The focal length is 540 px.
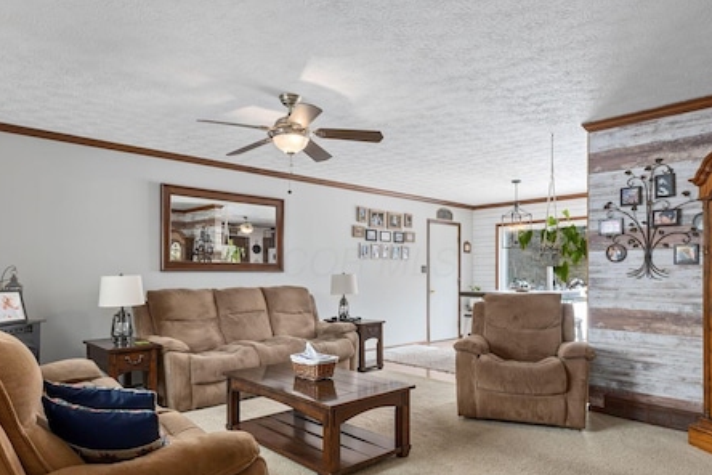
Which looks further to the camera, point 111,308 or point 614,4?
point 111,308

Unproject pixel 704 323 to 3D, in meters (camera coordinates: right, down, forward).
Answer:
(2.30, 0.57, 3.52)

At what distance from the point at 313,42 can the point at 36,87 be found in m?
2.00

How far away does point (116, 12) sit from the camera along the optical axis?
2491 mm

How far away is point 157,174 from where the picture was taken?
5366mm

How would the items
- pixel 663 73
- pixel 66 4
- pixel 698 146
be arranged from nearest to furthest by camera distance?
pixel 66 4 < pixel 663 73 < pixel 698 146

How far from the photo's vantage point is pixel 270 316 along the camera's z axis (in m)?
5.70

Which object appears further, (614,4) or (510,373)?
(510,373)

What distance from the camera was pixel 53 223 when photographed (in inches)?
184

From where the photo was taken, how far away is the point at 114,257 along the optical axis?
16.5 ft

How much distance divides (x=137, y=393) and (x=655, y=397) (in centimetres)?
372

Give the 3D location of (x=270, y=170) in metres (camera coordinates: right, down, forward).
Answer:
(-0.99, -0.76, 6.18)

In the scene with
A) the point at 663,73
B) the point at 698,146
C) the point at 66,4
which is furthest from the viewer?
the point at 698,146

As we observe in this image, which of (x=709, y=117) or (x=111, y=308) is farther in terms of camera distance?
(x=111, y=308)

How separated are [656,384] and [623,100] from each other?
2.11m

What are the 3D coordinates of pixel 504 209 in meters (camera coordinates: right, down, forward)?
(2.40, -0.45, 8.72)

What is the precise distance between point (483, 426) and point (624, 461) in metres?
0.97

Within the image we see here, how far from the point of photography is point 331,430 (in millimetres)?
2835

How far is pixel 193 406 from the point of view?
171 inches

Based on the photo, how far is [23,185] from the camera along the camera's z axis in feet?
14.8

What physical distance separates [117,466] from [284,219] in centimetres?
487

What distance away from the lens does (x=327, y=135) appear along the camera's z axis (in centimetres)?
338

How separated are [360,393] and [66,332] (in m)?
3.06
